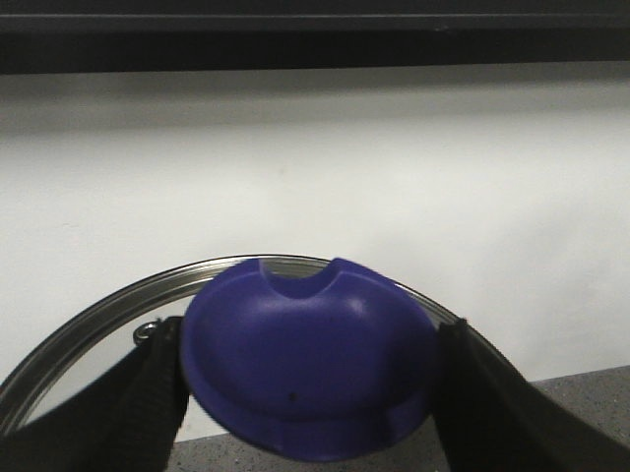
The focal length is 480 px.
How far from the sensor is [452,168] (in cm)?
33.0

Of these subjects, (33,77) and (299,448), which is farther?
(33,77)

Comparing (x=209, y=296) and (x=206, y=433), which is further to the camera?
(x=206, y=433)

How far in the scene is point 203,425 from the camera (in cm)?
38.8

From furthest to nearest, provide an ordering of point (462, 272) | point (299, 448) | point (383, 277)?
1. point (462, 272)
2. point (383, 277)
3. point (299, 448)

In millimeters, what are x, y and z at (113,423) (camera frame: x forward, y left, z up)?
(72, 29, -30)

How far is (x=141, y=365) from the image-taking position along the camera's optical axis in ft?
0.289

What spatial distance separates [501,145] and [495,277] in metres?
0.109

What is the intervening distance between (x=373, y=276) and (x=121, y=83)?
0.202m

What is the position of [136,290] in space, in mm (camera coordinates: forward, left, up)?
(179, 66, -27)

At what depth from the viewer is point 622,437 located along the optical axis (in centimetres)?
40.3

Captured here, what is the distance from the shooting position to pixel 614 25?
235 millimetres

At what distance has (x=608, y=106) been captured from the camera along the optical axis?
33.8 cm

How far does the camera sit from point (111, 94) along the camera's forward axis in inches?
10.22

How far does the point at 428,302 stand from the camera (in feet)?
0.649

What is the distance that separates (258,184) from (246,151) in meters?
0.022

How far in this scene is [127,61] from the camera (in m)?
0.192

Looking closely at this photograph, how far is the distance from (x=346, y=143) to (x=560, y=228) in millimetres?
190

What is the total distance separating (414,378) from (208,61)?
6.02 inches

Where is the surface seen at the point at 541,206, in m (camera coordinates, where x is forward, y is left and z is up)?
(0.361, -0.167, 0.008)

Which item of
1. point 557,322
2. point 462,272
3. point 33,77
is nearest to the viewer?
point 33,77

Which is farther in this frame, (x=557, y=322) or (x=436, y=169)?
(x=557, y=322)

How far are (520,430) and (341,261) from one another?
0.183ft
